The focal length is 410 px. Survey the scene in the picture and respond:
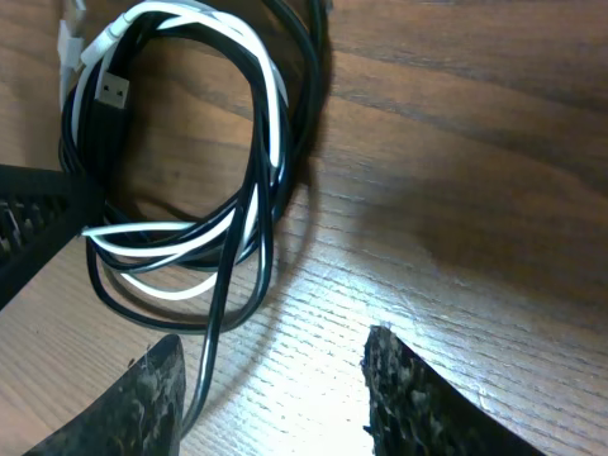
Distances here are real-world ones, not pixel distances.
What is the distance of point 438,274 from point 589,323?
0.037m

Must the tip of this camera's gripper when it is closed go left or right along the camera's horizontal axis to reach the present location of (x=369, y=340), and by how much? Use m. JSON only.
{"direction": "right", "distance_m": 0.029}

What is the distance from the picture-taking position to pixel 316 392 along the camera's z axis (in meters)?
0.144

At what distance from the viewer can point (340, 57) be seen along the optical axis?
0.433 ft

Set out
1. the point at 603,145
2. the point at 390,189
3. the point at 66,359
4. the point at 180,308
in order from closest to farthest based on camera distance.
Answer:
the point at 603,145
the point at 390,189
the point at 180,308
the point at 66,359

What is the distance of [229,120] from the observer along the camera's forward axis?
15.1cm

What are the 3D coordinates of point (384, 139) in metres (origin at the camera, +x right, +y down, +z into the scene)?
(0.024, -0.027, 0.128)

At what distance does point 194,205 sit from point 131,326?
6.8 cm

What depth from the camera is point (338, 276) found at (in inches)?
5.41

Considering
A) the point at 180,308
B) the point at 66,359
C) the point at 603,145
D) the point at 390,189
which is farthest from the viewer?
the point at 66,359

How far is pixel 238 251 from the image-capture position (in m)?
0.143

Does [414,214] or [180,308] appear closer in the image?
[414,214]

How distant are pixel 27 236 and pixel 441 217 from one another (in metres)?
0.137

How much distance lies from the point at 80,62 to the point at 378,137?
146 mm

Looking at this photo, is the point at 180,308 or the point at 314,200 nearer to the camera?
the point at 314,200

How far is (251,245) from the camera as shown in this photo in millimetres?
146

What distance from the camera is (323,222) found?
0.454ft

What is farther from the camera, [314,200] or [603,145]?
[314,200]

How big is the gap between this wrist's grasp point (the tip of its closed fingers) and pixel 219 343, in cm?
7.1

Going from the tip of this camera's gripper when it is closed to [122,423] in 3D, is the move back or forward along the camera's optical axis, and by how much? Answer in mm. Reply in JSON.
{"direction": "back", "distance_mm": 32}

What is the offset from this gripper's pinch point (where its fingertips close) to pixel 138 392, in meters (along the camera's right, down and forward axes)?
(-0.020, -0.005, -0.024)

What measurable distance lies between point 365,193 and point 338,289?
33 millimetres

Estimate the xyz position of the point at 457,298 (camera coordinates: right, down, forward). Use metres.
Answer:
(0.044, 0.020, 0.123)

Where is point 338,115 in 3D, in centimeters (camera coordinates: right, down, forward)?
(1.1, -3.6, 13.3)

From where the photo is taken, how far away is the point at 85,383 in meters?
0.198

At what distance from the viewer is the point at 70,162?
0.558ft

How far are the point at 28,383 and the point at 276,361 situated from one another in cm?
16.9
